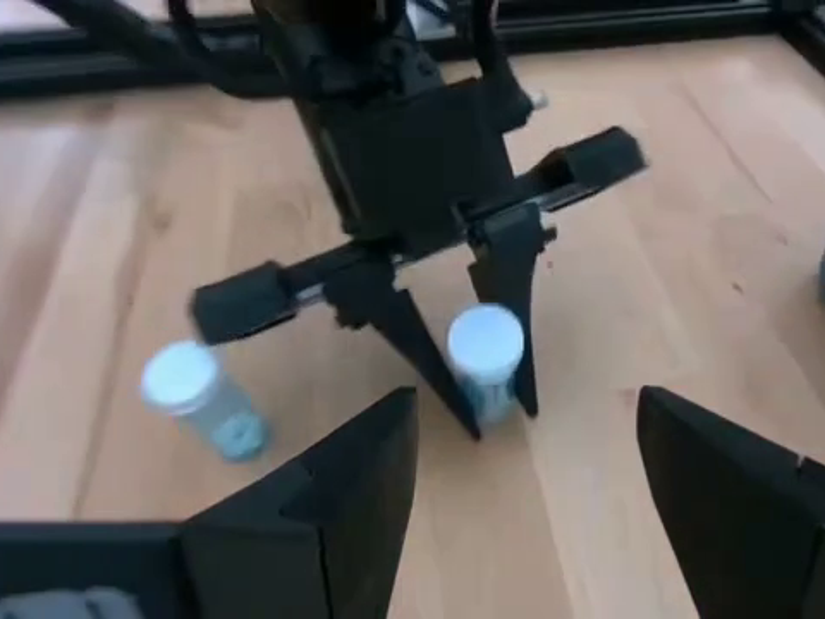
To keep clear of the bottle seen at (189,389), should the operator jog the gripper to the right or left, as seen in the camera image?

right

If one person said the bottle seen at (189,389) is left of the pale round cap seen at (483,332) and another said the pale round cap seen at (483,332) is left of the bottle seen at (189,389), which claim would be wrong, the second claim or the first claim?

the second claim

